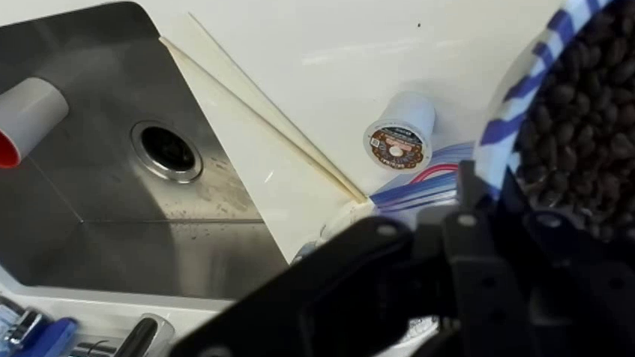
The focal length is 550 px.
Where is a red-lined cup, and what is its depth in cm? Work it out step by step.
Pixel: (9, 123)
Edges: (0, 95), (31, 150)
Span in the image = sqrt((31 - 0)^2 + (150 - 95)^2) = 63 px
True span ≈ 8.6 cm
Distance from the camera = focal length * true span / span in the image = 550 * 8.6 / 63 = 75.1 cm
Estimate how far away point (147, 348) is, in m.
0.742
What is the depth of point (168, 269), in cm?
84.8
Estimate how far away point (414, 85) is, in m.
0.408
